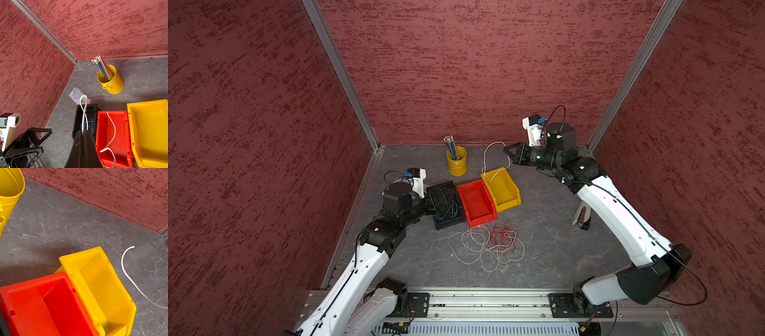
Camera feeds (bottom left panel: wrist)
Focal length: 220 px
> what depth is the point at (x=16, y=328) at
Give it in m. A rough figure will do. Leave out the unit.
0.26
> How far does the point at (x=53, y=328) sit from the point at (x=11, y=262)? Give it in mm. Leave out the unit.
136
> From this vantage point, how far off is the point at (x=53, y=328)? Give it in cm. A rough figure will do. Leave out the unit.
37
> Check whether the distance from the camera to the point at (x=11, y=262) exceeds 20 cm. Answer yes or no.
yes
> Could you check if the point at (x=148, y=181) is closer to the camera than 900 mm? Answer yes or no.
yes
